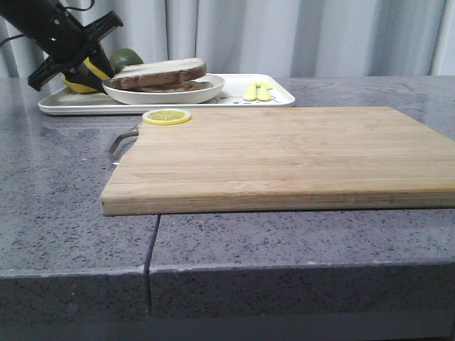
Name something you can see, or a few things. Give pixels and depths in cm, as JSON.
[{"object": "yellow plastic knife", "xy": [262, 96], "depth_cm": 56.1}]
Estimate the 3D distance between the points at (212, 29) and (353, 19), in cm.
32.2
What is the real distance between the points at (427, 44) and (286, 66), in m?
0.325
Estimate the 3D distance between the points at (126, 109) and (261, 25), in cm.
45.5
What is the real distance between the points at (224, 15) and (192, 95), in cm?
36.8
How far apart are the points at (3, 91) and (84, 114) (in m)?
0.430
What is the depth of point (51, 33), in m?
0.453
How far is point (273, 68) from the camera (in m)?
0.814
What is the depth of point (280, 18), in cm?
77.4
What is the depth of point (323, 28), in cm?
84.4
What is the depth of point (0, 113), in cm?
78.8
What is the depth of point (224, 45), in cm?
81.0
